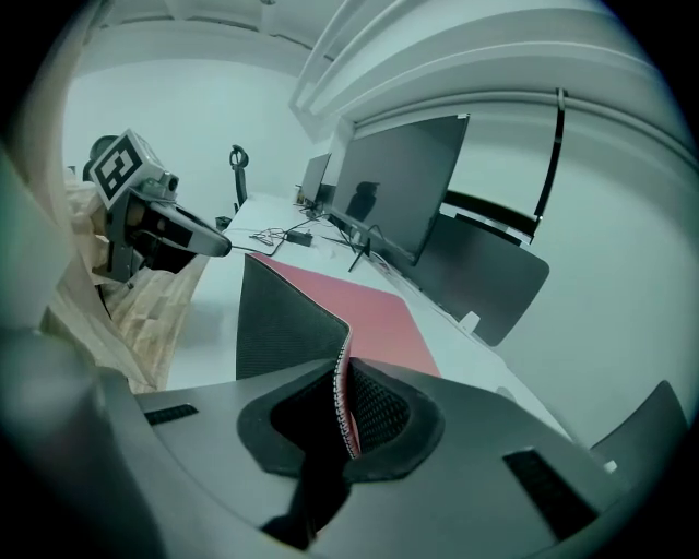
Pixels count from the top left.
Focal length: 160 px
Query: How distant is the surface at (x=237, y=209) from the surface at (x=474, y=230), in cm? Leave out the unit.
Result: 160.6
Query: Is the gap between the camera and the surface at (x=261, y=171) smaller than 100 cm? True or false?
Result: false
Query: Could you tell me how far apart the surface at (x=379, y=314) and the surface at (x=261, y=171) really are, in cm? Leave out the unit.
Result: 257.6
